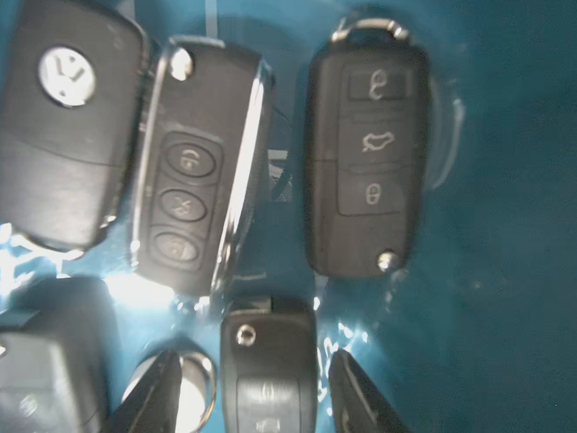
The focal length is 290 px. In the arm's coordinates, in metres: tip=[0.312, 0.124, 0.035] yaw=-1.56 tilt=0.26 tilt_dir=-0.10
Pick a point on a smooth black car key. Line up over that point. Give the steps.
Smooth black car key: at (271, 376)
Spot straight below the gripper: (254, 355)
Offset right in the picture ≈ 0.006 m
Offset up in the picture ≈ -0.008 m
Picture right, in the arm's axes = (cos(yaw), sin(yaw)) = (cos(-1.56), sin(-1.56)) = (0.011, -1.000)
Picture up, in the arm's axes = (-sin(yaw), cos(yaw)) = (1.000, 0.011)
Move = offset right * picture right + offset up * picture up = 0.006 * (0.011, -1.000) + (-0.008) * (1.000, 0.011) = (-0.008, -0.006) m
Target = tip + move = (0.312, 0.124) + (-0.008, -0.006) = (0.304, 0.118) m
Distance to move = sqrt((-0.008)^2 + (-0.006)^2) = 0.010 m
Lined up before the move (within 0.02 m)? 0.010 < 0.02, so yes
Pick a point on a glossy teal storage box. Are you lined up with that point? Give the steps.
Glossy teal storage box: at (571, 143)
Spot straight below the gripper: (254, 355)
Offset right in the picture ≈ 0.070 m
Offset up in the picture ≈ 0.066 m
Picture right, in the arm's axes = (cos(yaw), sin(yaw)) = (cos(-1.56), sin(-1.56)) = (0.011, -1.000)
Picture up, in the arm's axes = (-sin(yaw), cos(yaw)) = (1.000, 0.011)
Move = offset right * picture right + offset up * picture up = 0.070 * (0.011, -1.000) + 0.066 * (1.000, 0.011) = (0.067, -0.069) m
Target = tip + move = (0.312, 0.124) + (0.067, -0.069) = (0.379, 0.055) m
Distance to move = sqrt(0.067^2 + (-0.069)^2) = 0.096 m
Lined up (within 0.02 m)? 0.096 >= 0.02, so no
